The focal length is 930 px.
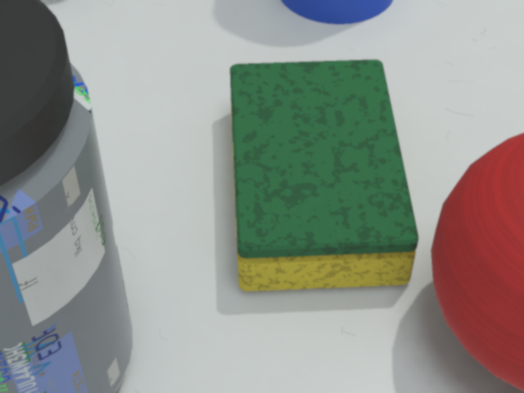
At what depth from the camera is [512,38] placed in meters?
0.39

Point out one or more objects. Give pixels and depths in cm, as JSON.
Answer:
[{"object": "sponge", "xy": [318, 177], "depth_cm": 30.6}]

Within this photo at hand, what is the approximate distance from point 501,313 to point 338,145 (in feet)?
0.31

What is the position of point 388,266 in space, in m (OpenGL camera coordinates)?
(0.040, -0.022, -0.297)

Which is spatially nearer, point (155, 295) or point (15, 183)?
point (15, 183)

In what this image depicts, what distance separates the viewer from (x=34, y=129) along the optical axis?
19.1cm

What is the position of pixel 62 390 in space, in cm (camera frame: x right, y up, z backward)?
(-5.3, -5.2, -24.9)

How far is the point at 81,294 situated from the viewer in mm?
231

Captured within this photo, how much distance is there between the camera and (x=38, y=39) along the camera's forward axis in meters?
0.20

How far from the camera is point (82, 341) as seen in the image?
0.24 m

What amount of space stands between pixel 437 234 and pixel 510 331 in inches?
1.47

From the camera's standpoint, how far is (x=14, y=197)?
196 millimetres

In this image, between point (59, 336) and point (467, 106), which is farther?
point (467, 106)

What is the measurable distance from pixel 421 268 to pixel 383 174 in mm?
34

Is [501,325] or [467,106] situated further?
[467,106]

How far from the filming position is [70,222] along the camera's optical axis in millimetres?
213

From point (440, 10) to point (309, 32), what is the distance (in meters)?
0.06

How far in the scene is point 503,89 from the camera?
370mm
